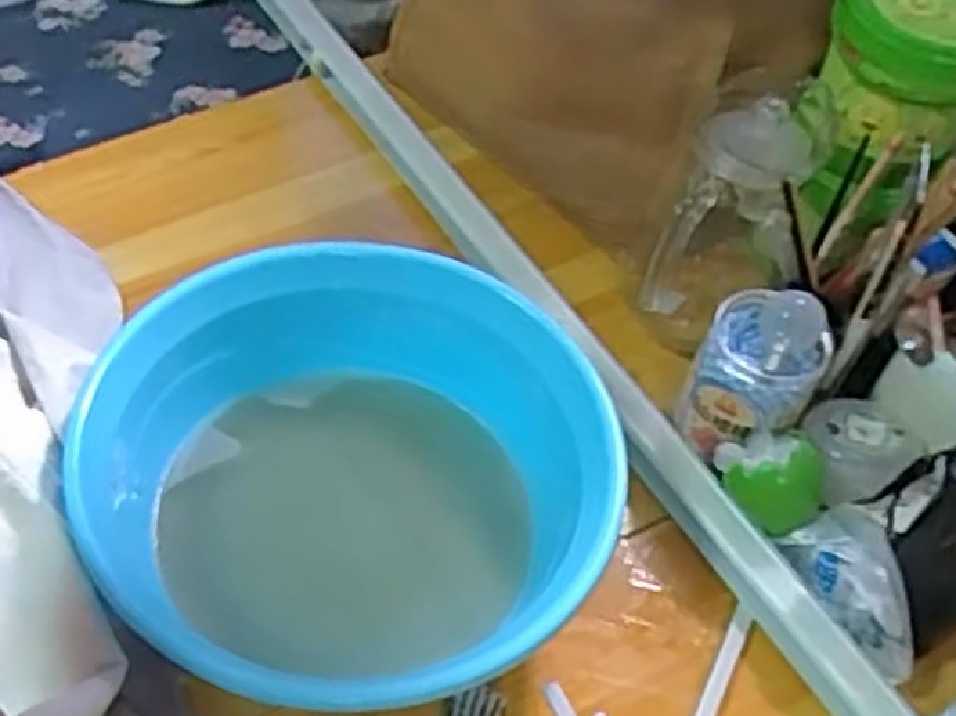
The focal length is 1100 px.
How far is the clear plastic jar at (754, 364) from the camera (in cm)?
80.6
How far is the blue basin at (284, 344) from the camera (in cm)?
77.1
